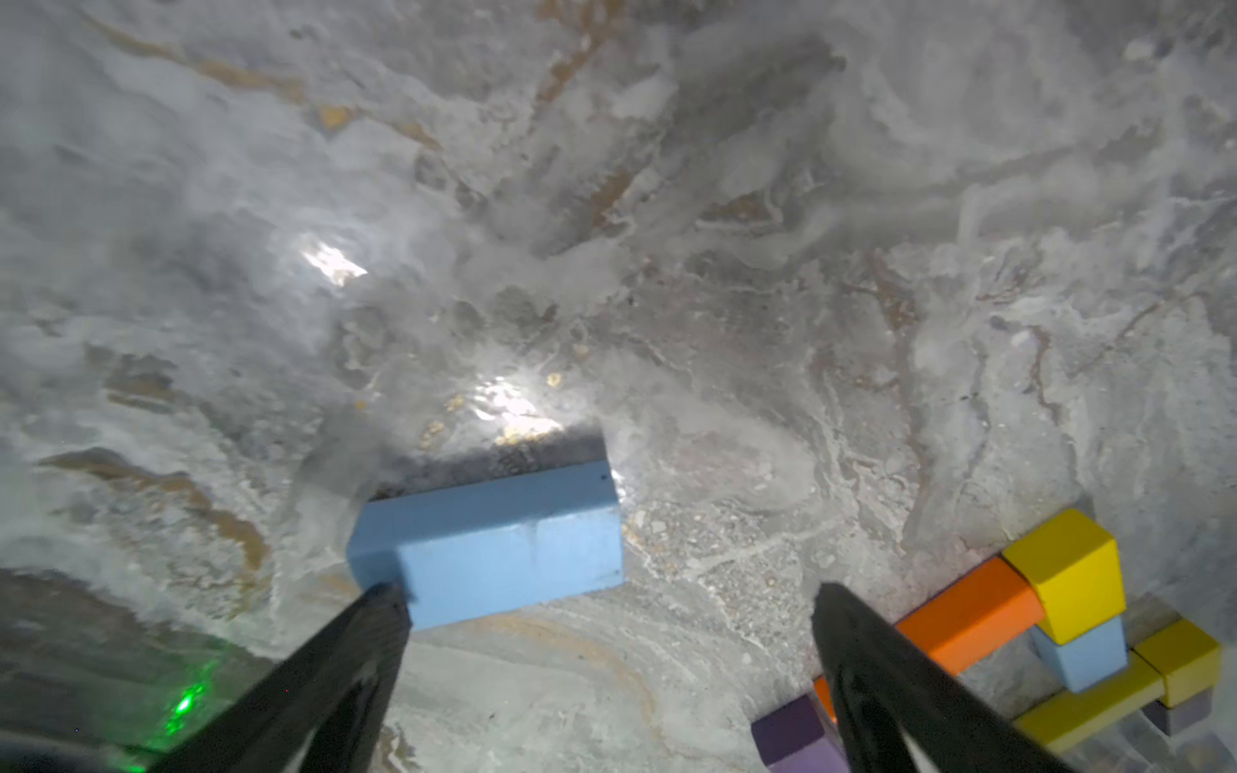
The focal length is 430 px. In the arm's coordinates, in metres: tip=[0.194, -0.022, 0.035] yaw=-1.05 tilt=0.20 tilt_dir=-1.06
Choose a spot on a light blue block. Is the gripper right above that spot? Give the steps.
Light blue block: pixel (496, 545)
Spot straight below the gripper: (597, 553)
Gap right in the picture ≈ -0.023 m
Gap up in the picture ≈ 0.008 m
Picture right, in the arm's axes = (cos(yaw), sin(yaw)) = (cos(-1.05), sin(-1.05)) = (0.498, -0.867)
Picture up, in the arm's axes = (-sin(yaw), cos(yaw)) = (0.867, 0.498)
Move = gap right × picture right + gap up × picture up = -0.023 × (0.498, -0.867) + 0.008 × (0.867, 0.498) = (-0.005, 0.024) m
Goal = tip + move = (0.194, -0.022) + (-0.005, 0.024) = (0.189, 0.002) m
Length of the move = √((-0.005)² + 0.024²) = 0.025 m
Lined up (within 0.02 m)? 0.025 ≥ 0.02, so no
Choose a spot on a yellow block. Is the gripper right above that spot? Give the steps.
Yellow block: pixel (1063, 556)
Spot straight below the gripper: (597, 553)
Gap right in the picture ≈ 0.173 m
Gap up in the picture ≈ -0.044 m
Picture right, in the arm's axes = (cos(yaw), sin(yaw)) = (cos(-1.05), sin(-1.05)) = (0.498, -0.867)
Picture up, in the arm's axes = (-sin(yaw), cos(yaw)) = (0.867, 0.498)
Move = gap right × picture right + gap up × picture up = 0.173 × (0.498, -0.867) + (-0.044) × (0.867, 0.498) = (0.048, -0.172) m
Goal = tip + move = (0.194, -0.022) + (0.048, -0.172) = (0.242, -0.194) m
Length of the move = √(0.048² + (-0.172)²) = 0.179 m
Lined up (within 0.02 m)? 0.179 ≥ 0.02, so no
